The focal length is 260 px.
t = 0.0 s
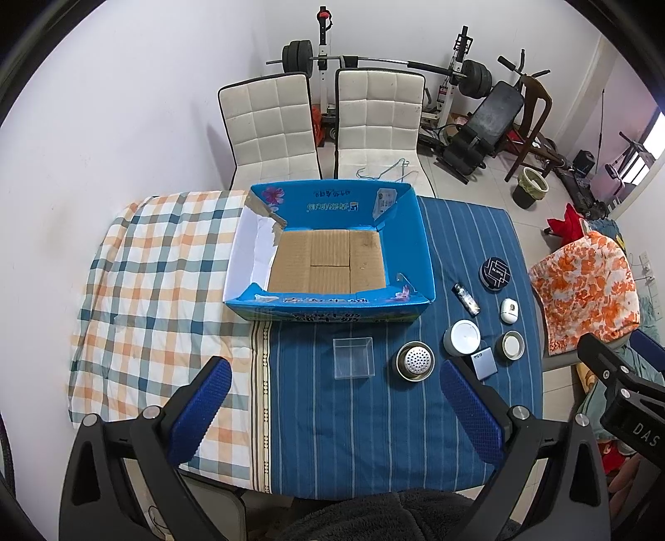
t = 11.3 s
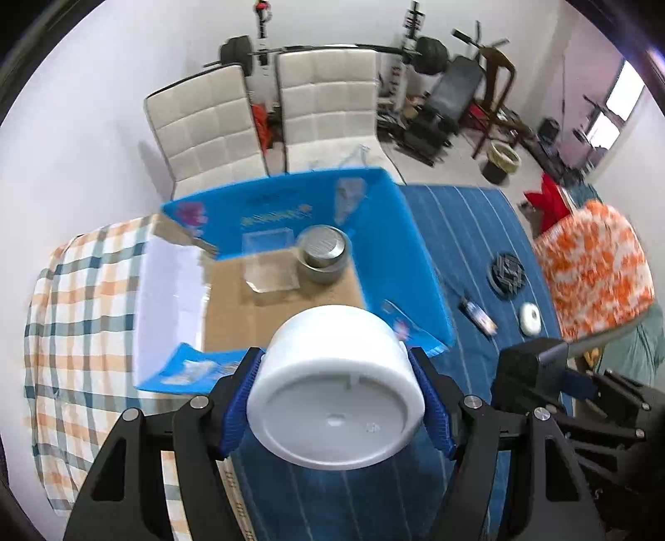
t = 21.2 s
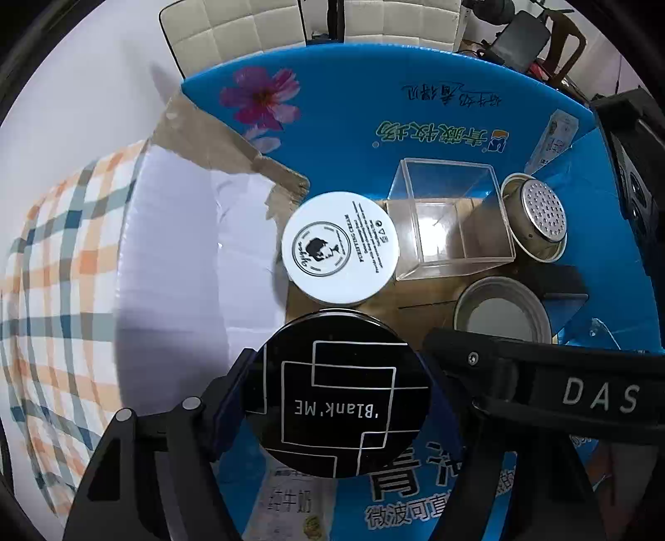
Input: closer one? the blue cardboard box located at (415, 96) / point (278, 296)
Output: the blue cardboard box located at (415, 96)
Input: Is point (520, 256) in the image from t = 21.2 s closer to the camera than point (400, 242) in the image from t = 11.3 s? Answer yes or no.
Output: yes
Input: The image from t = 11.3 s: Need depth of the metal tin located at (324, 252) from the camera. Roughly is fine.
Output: 28cm
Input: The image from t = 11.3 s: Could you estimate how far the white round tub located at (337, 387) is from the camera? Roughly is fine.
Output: 8cm
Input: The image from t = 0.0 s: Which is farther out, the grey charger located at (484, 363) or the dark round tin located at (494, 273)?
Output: the dark round tin
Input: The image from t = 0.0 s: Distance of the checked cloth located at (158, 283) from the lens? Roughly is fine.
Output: 45cm
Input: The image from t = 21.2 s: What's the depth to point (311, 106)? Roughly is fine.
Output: 11cm
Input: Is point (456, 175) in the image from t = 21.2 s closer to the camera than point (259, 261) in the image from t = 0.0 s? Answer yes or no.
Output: yes
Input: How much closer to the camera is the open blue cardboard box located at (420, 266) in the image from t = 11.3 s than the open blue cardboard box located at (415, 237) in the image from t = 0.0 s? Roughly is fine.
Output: 19cm
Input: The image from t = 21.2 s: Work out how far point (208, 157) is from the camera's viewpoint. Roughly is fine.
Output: 11cm
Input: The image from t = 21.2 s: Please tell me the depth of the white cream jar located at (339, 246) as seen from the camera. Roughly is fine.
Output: 13cm
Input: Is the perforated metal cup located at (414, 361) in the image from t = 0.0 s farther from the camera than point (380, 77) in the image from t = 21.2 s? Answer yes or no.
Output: yes
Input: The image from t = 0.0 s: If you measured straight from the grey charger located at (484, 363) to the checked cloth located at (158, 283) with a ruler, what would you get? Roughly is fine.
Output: 68cm
